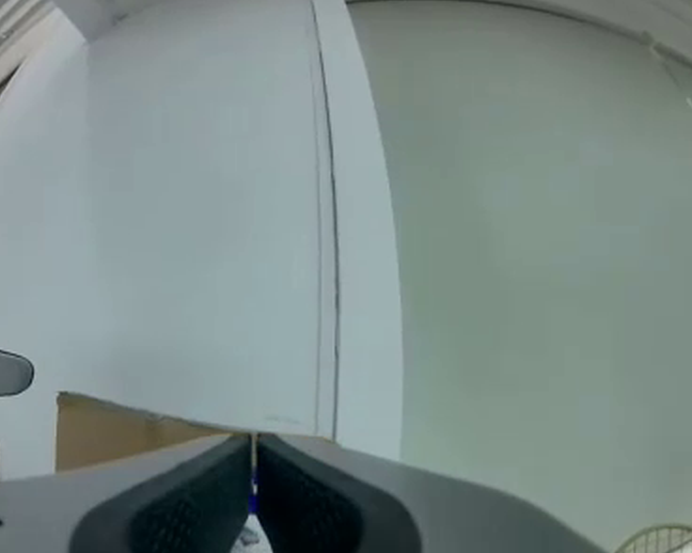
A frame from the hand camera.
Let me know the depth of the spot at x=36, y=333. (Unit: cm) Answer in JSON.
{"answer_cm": 41.9}

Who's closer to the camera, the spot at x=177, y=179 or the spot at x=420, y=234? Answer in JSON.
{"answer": "spot at x=177, y=179"}

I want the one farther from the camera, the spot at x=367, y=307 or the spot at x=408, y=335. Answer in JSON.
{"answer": "spot at x=408, y=335"}

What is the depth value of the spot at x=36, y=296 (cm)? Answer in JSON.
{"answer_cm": 44.9}

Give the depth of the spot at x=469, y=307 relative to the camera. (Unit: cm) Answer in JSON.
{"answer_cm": 67.6}

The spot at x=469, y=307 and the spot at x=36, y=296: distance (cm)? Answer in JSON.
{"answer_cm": 109.9}

